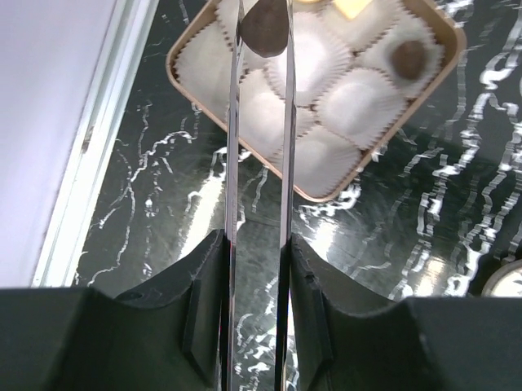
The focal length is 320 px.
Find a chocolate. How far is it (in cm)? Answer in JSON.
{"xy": [409, 57], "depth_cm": 28.3}
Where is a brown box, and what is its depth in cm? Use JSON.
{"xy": [450, 36], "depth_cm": 25.5}
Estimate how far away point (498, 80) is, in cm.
31.0
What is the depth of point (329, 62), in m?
0.281
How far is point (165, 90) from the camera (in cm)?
31.7
